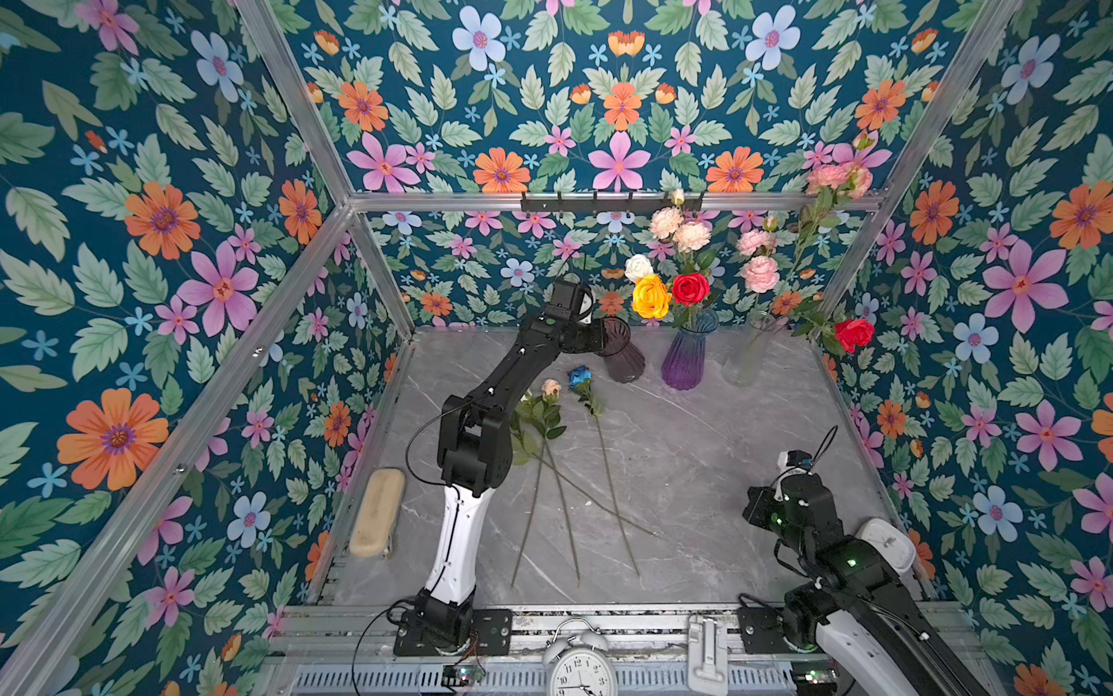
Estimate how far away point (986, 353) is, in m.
0.729
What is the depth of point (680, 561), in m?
0.834
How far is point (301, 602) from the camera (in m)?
0.824
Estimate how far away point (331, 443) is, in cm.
92.7
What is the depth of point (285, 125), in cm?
78.3
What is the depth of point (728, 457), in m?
0.975
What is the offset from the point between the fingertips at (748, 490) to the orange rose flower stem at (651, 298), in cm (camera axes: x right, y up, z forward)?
-20.6, 35.2, -12.4
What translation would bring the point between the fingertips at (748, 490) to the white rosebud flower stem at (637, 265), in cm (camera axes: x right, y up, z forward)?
-22.4, 41.6, -7.9
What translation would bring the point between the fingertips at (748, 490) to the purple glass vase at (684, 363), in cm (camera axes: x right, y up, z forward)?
-8.0, 24.7, 19.6
